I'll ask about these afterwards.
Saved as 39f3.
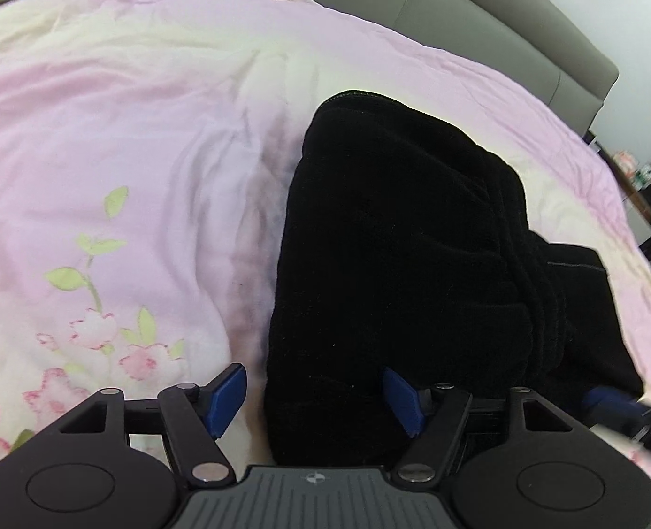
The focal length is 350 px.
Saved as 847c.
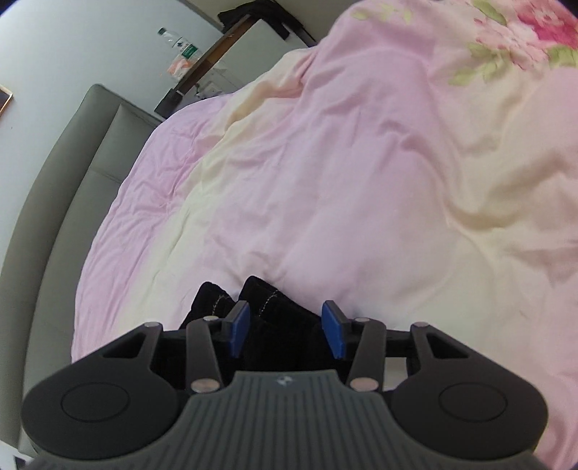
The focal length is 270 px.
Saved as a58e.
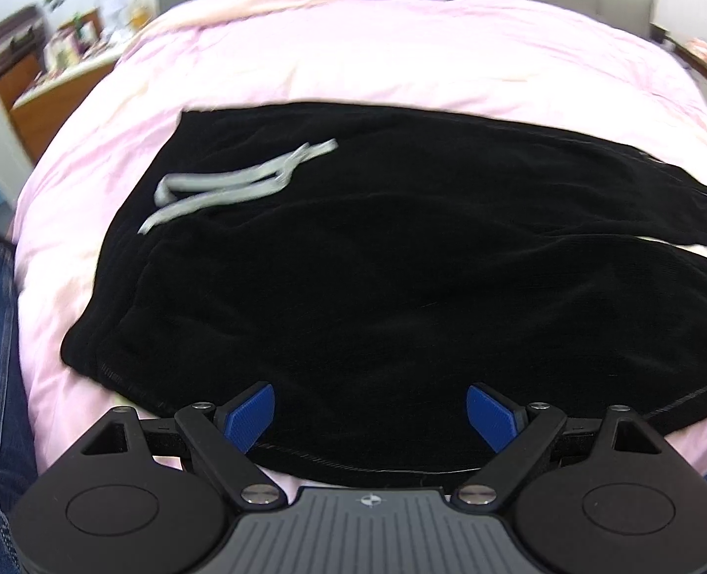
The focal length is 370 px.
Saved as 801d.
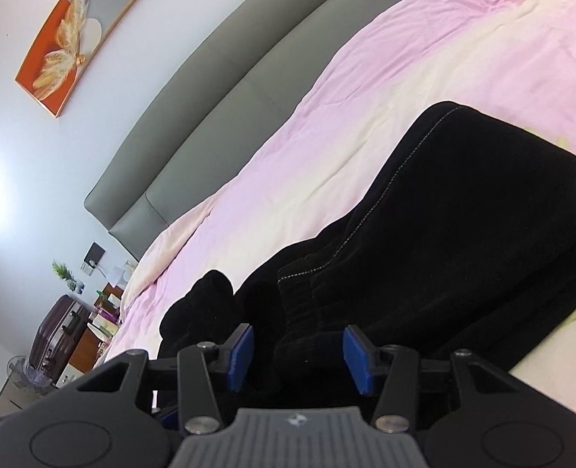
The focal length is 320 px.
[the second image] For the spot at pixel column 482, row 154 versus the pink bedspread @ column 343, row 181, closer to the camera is the spot at pixel column 482, row 154.
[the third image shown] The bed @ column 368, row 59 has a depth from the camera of 56.6 cm.
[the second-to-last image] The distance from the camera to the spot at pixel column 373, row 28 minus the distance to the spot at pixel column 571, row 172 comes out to 25.1 cm.
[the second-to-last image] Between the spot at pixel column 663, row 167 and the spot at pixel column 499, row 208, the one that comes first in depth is the spot at pixel column 499, row 208.
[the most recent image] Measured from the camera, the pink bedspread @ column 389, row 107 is 50.9 cm away.
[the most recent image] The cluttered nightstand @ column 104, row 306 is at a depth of 163.4 cm.
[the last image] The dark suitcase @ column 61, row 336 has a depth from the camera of 152.4 cm.
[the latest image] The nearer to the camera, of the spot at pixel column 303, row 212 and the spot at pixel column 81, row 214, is the spot at pixel column 303, row 212.
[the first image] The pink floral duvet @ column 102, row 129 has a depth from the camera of 24.0 cm.
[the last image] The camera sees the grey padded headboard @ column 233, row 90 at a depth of 115.0 cm.
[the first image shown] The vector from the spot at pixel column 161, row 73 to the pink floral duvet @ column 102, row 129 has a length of 11.4 cm.
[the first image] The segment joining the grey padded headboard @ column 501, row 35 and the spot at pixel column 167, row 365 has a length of 136.5 cm.
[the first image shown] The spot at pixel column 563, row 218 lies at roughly 53.6 cm from the camera.
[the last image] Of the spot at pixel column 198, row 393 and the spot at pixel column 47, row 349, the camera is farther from the spot at pixel column 47, row 349.
